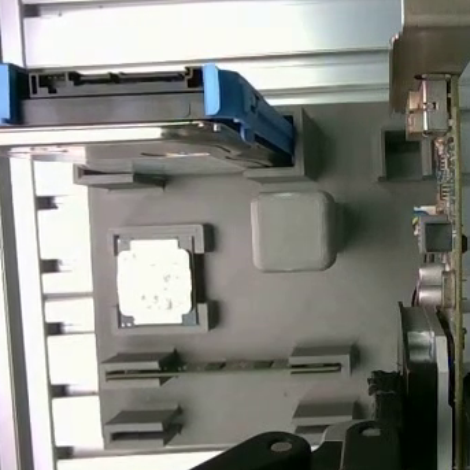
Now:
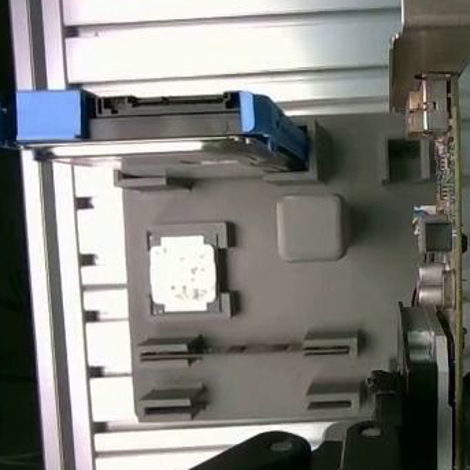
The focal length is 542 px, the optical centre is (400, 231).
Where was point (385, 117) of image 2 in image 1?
[382, 107]
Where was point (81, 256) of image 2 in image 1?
[42, 262]
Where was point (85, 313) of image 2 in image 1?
[47, 325]
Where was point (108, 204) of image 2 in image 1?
[73, 204]
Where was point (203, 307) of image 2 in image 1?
[178, 319]
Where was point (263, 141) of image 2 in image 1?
[235, 128]
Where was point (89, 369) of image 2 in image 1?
[52, 387]
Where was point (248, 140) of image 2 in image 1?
[216, 126]
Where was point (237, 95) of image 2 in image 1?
[201, 71]
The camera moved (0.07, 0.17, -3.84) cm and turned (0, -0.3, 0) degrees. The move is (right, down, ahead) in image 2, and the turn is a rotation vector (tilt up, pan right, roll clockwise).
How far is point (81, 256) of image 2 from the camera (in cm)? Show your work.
Match in image 1: (42, 262)
Lens distortion: small
With the camera's turn undone = (42, 262) rotated by (0, 0.3, 0) degrees = (46, 262)
Disparity in x = 46 - 81 = -35 px
Pixels from centre = 46 - 400 = -354 px
Depth = (focal length * move right - pixels from centre * move ahead) / disparity = (542 * 0.07 - (-354) * (-3.84)) / (-35) = (37.94 - 1359.36) / (-35) = -1321.42 / (-35) = 37.8 cm
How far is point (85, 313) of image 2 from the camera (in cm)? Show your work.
Match in image 1: (47, 325)
Lens distortion: small
With the camera's turn undone = (47, 325) rotated by (0, 0.3, 0) degrees = (51, 325)
Disparity in x = 51 - 85 = -34 px
Pixels from centre = 51 - 400 = -349 px
Depth = (focal length * move right - pixels from centre * move ahead) / disparity = (542 * 0.07 - (-349) * (-3.84)) / (-34) = (37.94 - 1340.16) / (-34) = -1302.22 / (-34) = 38.3 cm
